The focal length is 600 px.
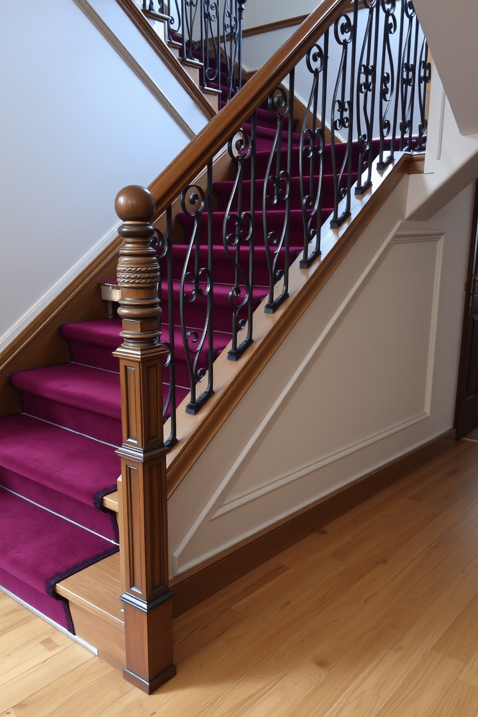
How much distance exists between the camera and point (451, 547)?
2.58 meters

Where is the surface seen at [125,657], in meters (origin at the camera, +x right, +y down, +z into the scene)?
(-0.34, 0.90, 1.79)

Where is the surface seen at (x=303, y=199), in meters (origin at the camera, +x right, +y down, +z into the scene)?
(0.25, -0.63, 2.36)

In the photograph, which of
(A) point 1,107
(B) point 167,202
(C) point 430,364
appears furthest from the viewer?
(C) point 430,364

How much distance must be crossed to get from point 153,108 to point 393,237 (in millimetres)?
1666

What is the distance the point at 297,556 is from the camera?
8.12 ft

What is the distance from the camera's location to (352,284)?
106 inches

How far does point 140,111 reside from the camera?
11.4 ft

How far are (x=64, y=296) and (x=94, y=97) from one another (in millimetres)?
1090

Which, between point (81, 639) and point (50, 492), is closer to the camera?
point (81, 639)

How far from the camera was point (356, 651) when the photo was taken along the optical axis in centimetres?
192

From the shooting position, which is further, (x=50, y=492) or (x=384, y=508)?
(x=384, y=508)

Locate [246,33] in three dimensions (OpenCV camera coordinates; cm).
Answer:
(7, -309, 570)

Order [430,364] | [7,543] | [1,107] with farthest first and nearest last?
1. [430,364]
2. [1,107]
3. [7,543]

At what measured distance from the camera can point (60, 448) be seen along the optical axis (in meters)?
2.46

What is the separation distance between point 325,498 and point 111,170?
6.90 feet

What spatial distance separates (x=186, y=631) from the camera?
2.00 metres

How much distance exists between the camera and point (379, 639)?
6.51 feet

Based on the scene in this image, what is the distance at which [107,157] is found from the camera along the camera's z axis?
331cm

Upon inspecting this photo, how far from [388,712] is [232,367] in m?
1.17

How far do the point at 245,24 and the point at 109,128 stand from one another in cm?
319

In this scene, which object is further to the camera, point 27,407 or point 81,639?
point 27,407

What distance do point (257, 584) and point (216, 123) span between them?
166 cm
